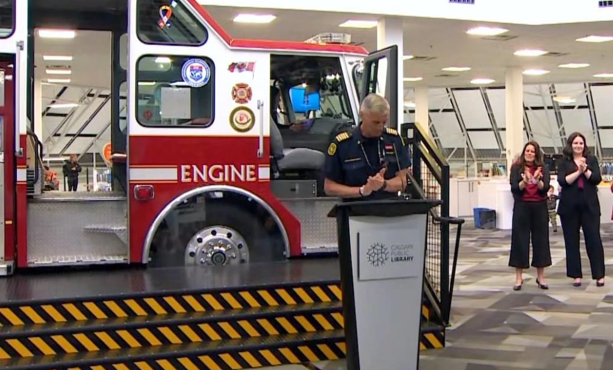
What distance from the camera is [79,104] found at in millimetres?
27451

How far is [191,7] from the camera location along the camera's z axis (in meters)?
6.57

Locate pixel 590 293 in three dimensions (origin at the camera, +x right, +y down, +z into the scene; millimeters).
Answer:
(3030, 1157, 8440)

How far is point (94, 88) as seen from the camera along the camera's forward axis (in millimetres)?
24742

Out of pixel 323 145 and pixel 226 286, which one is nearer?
pixel 226 286

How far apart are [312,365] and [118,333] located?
1.36 m

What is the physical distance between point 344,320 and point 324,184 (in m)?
0.92

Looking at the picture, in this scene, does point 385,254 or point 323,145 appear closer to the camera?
point 385,254

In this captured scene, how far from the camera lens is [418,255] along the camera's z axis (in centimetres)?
497

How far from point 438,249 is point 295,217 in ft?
4.13

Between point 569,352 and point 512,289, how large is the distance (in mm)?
2882

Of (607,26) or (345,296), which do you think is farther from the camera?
(607,26)

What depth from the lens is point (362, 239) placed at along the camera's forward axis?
4.83 meters

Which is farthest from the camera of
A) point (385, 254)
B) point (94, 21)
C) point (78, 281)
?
point (94, 21)

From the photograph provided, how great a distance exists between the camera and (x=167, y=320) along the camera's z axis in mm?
5345

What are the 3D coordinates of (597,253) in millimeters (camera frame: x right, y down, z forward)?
(3241, 764, 8810)

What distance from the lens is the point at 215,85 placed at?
6.67m

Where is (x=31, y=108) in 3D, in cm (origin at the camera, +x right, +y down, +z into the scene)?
(-229, -64, 662)

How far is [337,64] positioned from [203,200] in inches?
76.7

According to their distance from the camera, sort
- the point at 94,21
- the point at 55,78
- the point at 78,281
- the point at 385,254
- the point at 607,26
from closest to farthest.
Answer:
the point at 385,254
the point at 78,281
the point at 94,21
the point at 607,26
the point at 55,78

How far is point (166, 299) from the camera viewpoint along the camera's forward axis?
5.45m

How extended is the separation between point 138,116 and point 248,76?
1004mm

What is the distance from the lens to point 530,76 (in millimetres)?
23945
